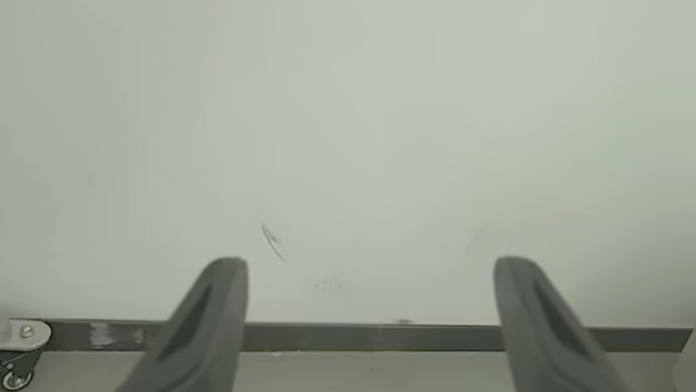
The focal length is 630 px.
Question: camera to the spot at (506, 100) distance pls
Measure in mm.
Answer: I'd estimate 696 millimetres.

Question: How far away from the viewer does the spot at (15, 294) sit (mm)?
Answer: About 741 millimetres from the camera.

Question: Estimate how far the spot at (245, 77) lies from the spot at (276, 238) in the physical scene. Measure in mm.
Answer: About 201 millimetres, straight-line.

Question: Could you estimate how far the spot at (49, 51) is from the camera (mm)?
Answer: Depth: 617 millimetres.

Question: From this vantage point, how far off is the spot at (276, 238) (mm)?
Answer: Around 752 millimetres.

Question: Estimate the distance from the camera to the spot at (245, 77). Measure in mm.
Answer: The camera is 652 millimetres from the spot at (245, 77).

